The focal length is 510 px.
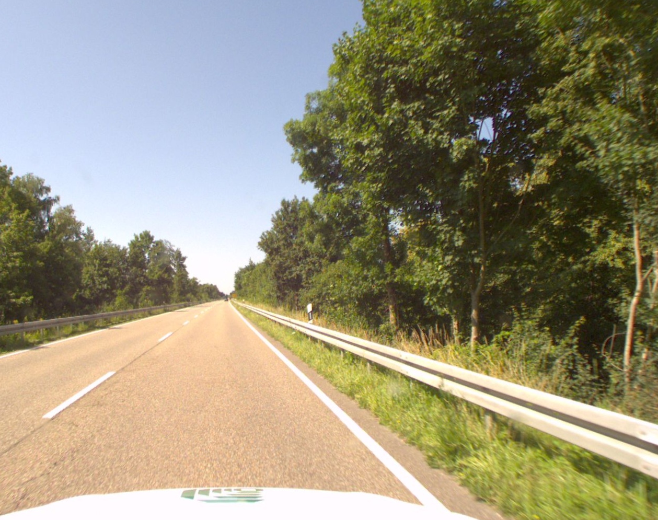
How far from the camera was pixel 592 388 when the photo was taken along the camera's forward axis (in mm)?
9334

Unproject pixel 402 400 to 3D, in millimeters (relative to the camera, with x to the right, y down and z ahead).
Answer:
(832, 1708, 6460)

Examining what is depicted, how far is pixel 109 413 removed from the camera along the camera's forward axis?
622 cm

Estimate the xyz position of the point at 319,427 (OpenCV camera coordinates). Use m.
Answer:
(-0.15, 1.96, 6.00)

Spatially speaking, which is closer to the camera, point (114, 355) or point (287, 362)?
point (287, 362)

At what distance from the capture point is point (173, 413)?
21.0 ft

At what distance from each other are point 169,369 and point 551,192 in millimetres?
9792

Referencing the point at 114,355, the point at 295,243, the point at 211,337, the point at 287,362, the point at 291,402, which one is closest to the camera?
the point at 291,402

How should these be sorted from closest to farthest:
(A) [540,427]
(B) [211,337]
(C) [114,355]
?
(A) [540,427], (C) [114,355], (B) [211,337]

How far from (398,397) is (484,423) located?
1455mm

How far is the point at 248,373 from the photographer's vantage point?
32.9 ft

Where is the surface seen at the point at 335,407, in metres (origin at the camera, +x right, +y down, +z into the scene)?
(0.04, 2.02, 7.04)

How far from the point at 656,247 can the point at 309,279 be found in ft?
107

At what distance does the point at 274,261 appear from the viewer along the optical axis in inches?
1774

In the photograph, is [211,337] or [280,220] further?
[280,220]

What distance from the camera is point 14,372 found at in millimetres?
9722

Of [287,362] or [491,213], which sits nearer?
[287,362]

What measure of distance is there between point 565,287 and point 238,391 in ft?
76.6

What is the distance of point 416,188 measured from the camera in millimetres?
14668

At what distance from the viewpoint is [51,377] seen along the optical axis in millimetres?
9169

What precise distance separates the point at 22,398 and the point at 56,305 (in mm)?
30750

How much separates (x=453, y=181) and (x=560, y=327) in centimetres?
1853

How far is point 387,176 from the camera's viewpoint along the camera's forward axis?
1492 centimetres
